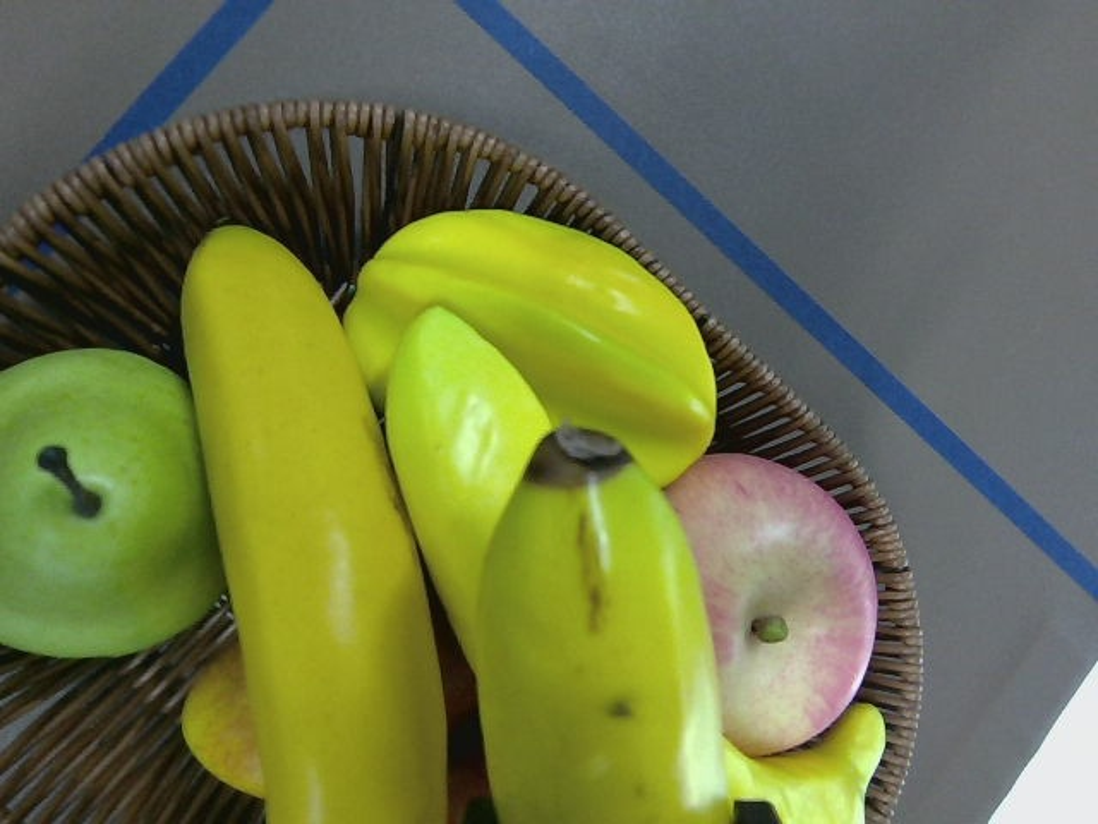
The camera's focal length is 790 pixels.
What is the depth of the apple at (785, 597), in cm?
20.8
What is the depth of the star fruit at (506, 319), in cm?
20.5
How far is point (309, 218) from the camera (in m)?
0.228
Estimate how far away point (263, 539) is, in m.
0.166
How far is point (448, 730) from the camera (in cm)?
17.7
